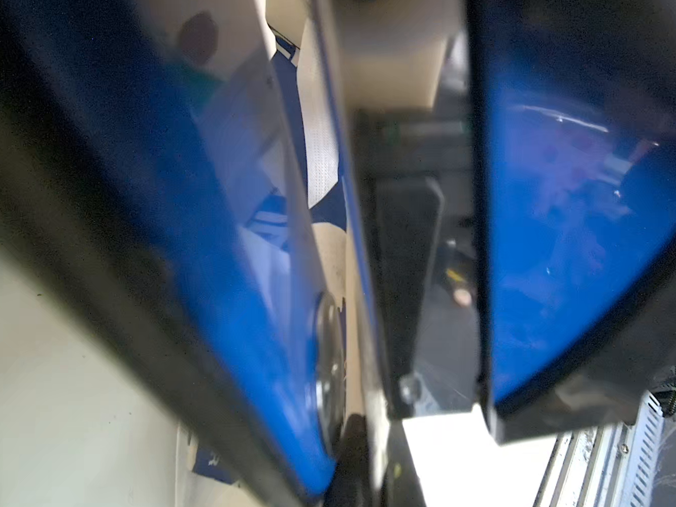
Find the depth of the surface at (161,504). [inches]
10.9
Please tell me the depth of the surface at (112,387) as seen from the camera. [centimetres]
29.5
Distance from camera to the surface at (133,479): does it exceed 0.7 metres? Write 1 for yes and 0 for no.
0
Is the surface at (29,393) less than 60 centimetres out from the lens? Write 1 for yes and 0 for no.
1
